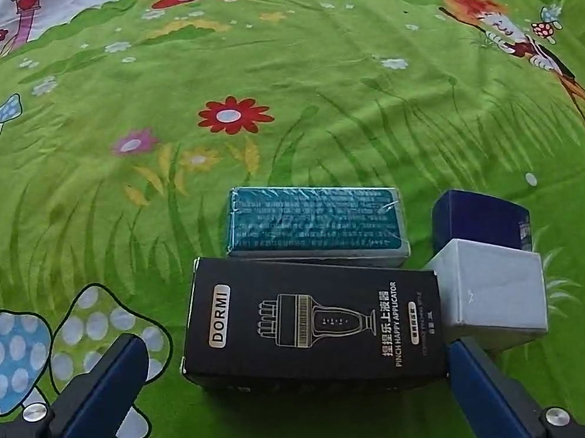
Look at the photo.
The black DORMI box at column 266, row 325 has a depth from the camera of 10.5 cm.
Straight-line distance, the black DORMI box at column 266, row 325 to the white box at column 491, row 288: 8.1 cm.
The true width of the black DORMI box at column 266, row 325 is 3.9 cm.
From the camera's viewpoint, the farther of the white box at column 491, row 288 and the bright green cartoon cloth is the bright green cartoon cloth.
